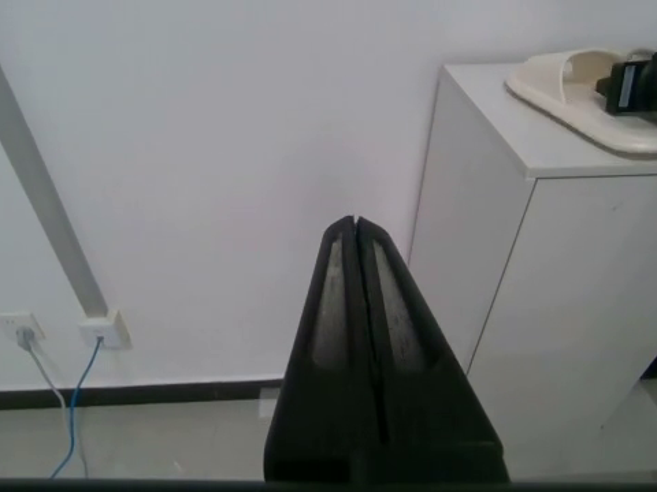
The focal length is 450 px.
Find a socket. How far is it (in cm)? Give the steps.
Location: (99, 327)
Edges: (84, 341), (124, 328)
Span in the image = sqrt((124 - 84)**2 + (341 - 328)**2) = 42 px
Actual span ~ 6.9 cm
Distance from the camera = focal length * actual span / span in the image = 450 * 6.9 / 42 = 73.9 cm
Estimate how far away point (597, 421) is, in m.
0.582
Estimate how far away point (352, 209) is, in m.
0.603
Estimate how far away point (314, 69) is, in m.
0.488
